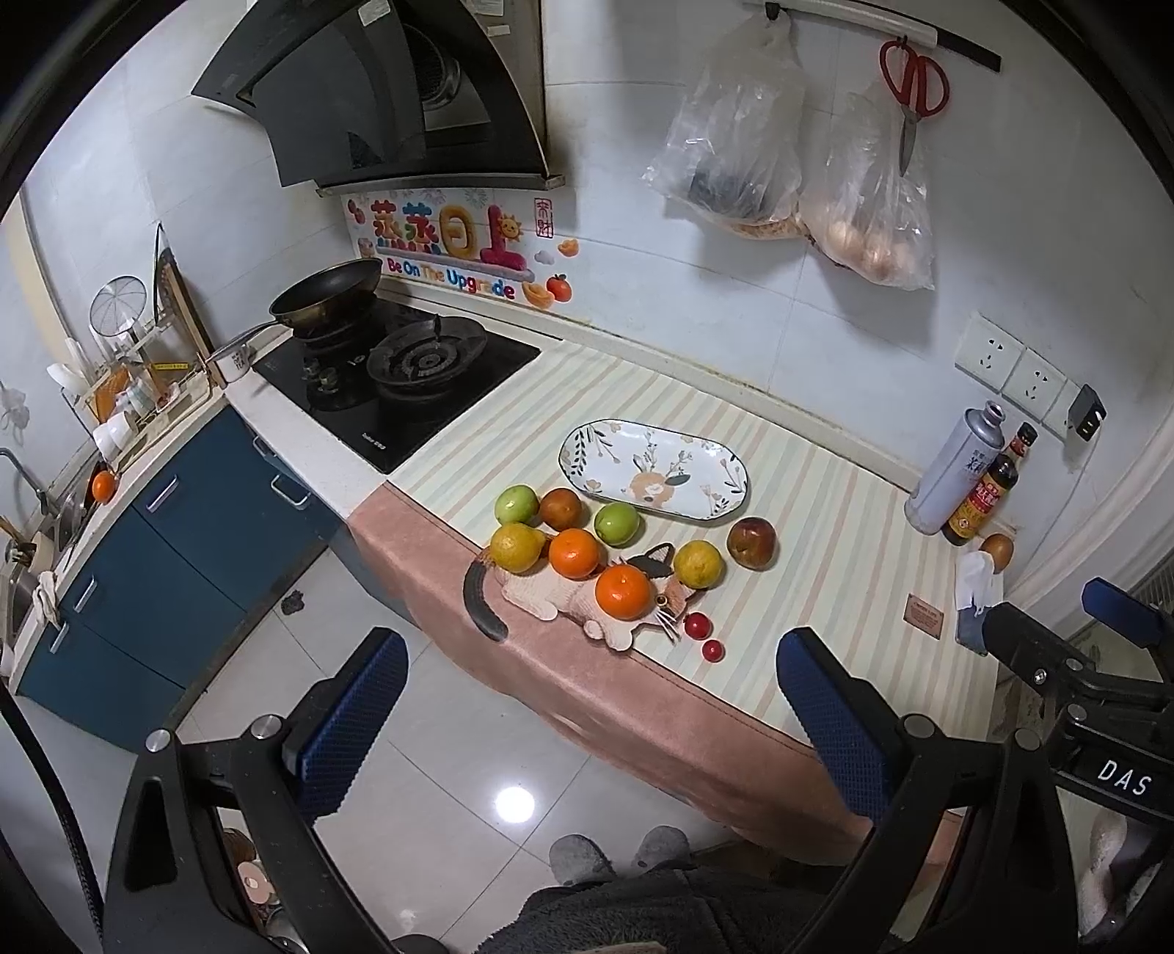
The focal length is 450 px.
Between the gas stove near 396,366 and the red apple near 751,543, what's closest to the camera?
The red apple
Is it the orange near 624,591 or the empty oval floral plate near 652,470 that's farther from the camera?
The empty oval floral plate
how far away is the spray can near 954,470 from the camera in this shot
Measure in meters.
0.503 m
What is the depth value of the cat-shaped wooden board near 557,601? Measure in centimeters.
55.0 cm
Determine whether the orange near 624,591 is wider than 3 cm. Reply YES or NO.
YES
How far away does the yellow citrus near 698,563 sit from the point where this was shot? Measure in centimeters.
52.8 cm
